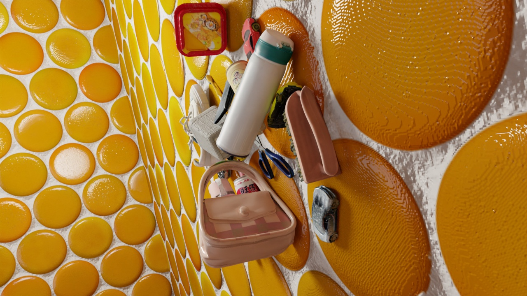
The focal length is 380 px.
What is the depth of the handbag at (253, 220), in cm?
79.5
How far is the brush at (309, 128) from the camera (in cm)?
58.7
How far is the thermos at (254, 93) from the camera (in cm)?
66.3
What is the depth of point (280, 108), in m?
0.640
